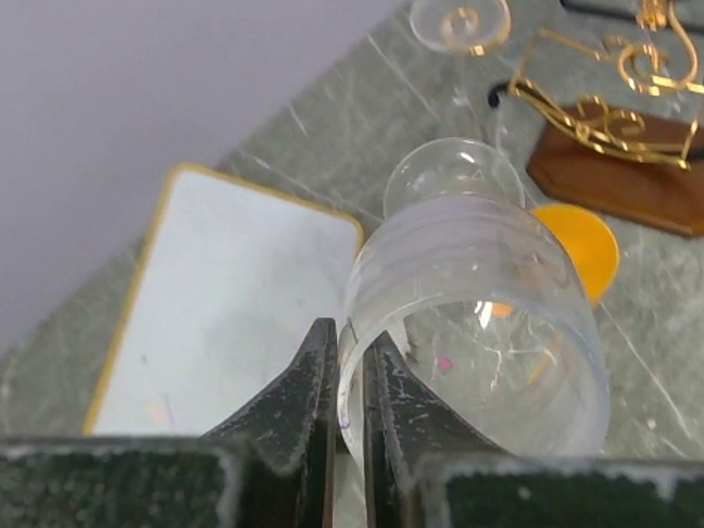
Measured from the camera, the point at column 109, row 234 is 71.0 cm away.
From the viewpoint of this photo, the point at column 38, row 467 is 3.4 cm away.
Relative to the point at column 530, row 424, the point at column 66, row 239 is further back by 51.1 cm.
